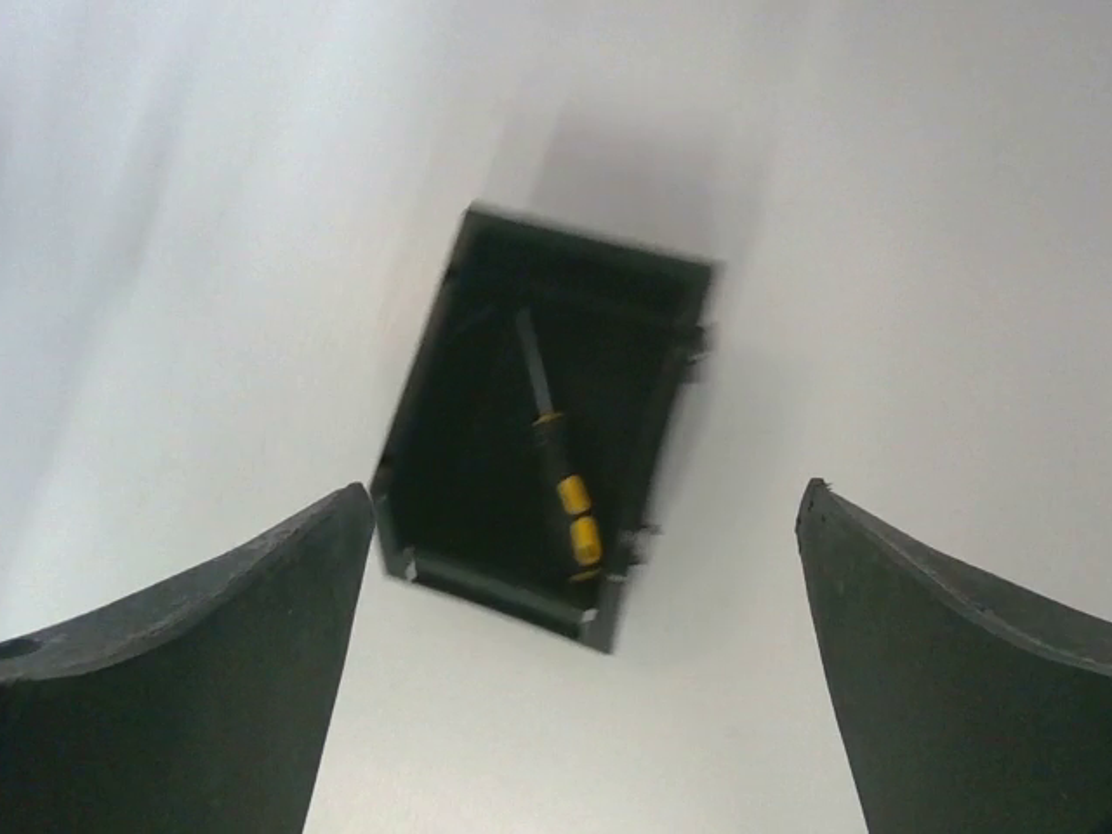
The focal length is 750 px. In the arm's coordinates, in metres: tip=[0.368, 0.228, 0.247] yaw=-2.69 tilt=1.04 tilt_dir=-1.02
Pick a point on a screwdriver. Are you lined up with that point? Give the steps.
Screwdriver: at (572, 522)
Going straight down, the gripper lands at: (666, 515)
Error right in the picture ≈ -0.046 m
Error up in the picture ≈ -0.003 m
Picture right, in the arm's axes = (cos(yaw), sin(yaw)) = (cos(-2.69), sin(-2.69)) = (-0.900, -0.436)
Picture up, in the arm's axes = (-sin(yaw), cos(yaw)) = (0.436, -0.900)
Move = error right × picture right + error up × picture up = -0.046 × (-0.900, -0.436) + (-0.003) × (0.436, -0.900) = (0.040, 0.023) m
Goal = tip + move = (0.368, 0.228) + (0.040, 0.023) = (0.408, 0.251) m
Distance to move = √(0.040² + 0.023²) = 0.046 m
Lined up (within 0.02 m)? 0.046 ≥ 0.02, so no
